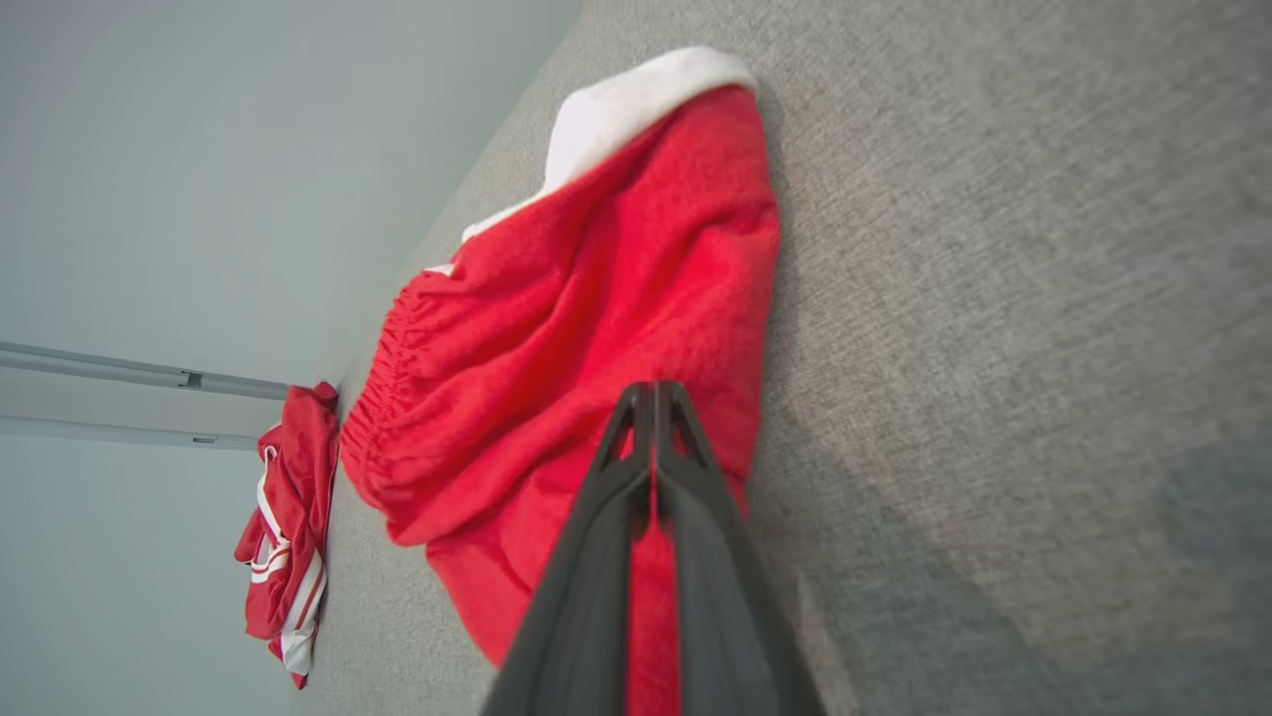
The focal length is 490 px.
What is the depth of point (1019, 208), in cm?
8.9
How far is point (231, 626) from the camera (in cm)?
69.2
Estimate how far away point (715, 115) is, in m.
0.124
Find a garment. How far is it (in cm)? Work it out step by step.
Position in the image: (280, 548)
Edge pixels: (273, 652), (296, 386)
Apparent size = sqrt((296 - 273)^2 + (652 - 386)^2) = 267 px
Real size: about 21.2 cm
Distance = focal length * real size / apparent size = 490 * 21.2 / 267 = 38.9 cm
